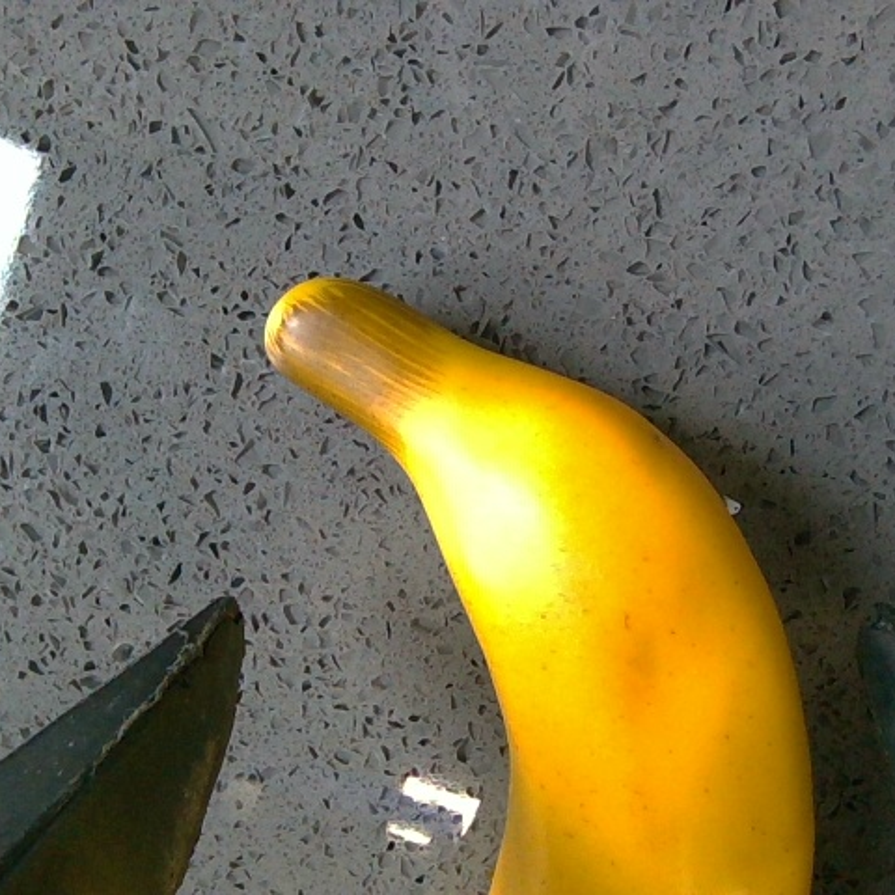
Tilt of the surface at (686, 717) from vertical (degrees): 80 degrees
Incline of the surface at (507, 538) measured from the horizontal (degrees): 24 degrees
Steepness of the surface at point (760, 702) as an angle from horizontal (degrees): 31 degrees
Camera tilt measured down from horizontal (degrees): 83 degrees
